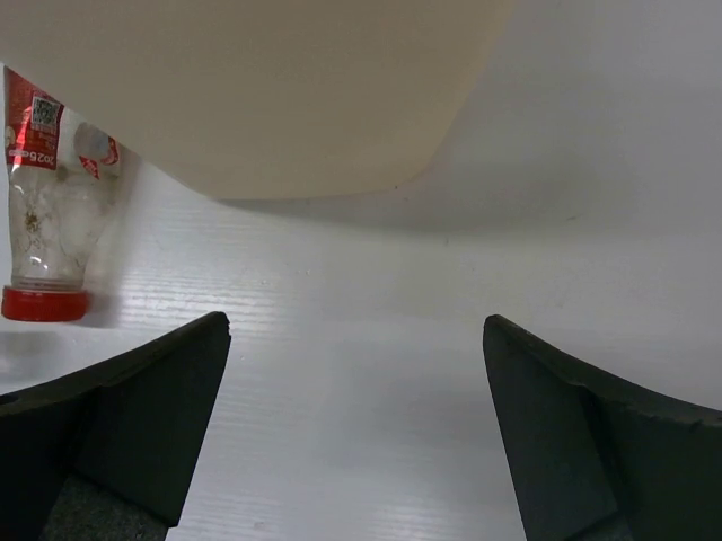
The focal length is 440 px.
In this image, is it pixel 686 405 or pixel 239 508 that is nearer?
pixel 686 405

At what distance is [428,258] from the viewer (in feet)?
0.940

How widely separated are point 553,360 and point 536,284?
0.195 meters

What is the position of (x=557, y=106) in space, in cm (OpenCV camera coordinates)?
(13.0, -11.2, 30.5)

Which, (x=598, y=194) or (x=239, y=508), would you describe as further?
(x=598, y=194)

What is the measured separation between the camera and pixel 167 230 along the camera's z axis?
28.6 cm

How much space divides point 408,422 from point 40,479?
226 millimetres

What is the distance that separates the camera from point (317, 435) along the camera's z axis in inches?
10.56

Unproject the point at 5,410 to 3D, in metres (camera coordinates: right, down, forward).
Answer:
(-0.057, 0.022, 0.068)

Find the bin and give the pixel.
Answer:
[260, 90]

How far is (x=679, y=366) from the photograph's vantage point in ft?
0.914

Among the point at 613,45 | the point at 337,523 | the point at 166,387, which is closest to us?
the point at 166,387

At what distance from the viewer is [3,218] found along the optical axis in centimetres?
28.6

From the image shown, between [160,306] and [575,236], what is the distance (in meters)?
0.272

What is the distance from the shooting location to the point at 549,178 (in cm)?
29.7

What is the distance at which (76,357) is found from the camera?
0.273 metres

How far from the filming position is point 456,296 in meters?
0.283
